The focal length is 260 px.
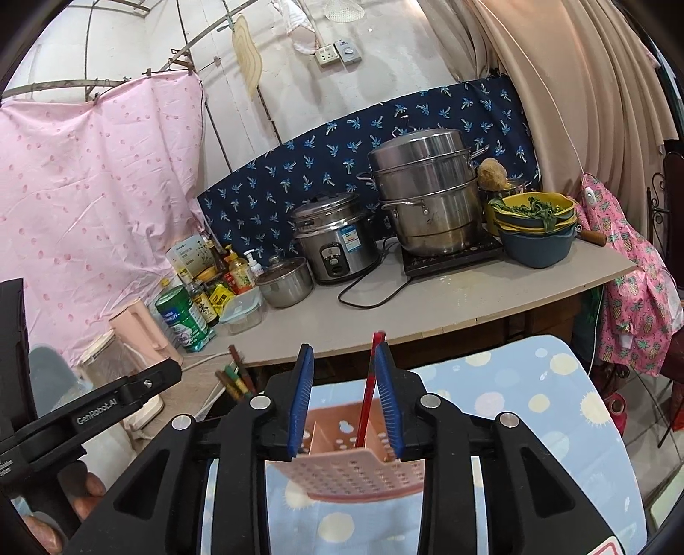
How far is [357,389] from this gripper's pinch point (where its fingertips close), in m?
0.383

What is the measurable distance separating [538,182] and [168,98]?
5.071 feet

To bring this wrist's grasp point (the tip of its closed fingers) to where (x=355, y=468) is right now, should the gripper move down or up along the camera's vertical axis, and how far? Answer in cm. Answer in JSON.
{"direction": "down", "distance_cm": 15.2}

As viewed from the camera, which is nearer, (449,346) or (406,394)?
(406,394)

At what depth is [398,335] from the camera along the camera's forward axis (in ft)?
1.715

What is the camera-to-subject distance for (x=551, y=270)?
493 millimetres

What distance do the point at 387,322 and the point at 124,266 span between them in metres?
0.854

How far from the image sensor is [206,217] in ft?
3.673

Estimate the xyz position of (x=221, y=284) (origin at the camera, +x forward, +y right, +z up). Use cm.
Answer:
(94.1, -46.9, 0.9)

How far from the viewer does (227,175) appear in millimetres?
1102

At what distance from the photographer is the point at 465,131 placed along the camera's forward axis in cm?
79.0

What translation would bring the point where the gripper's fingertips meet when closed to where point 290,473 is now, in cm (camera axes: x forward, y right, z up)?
(12.7, -6.5, -18.8)

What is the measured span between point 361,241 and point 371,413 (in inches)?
23.89

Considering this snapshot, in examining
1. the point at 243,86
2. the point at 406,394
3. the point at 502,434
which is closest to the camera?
the point at 502,434

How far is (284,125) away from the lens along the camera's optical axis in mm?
974

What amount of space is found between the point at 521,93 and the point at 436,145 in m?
0.523

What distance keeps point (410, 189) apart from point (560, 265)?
42.8 centimetres

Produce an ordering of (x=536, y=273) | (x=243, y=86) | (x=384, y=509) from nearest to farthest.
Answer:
(x=384, y=509)
(x=536, y=273)
(x=243, y=86)

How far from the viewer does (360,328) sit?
592 mm

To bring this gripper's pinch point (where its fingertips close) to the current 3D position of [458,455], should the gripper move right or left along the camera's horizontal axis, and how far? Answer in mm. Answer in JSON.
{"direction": "right", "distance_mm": 28}

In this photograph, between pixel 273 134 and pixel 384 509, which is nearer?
pixel 384 509

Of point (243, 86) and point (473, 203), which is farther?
point (243, 86)

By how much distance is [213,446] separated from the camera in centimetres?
6.3

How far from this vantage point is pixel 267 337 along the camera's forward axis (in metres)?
0.703

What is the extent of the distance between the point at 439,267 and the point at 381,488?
54.5cm

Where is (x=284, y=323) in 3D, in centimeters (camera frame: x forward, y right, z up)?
(74.5, -17.0, -10.6)

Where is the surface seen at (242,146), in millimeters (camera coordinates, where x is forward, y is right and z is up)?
(1035, -468, 647)
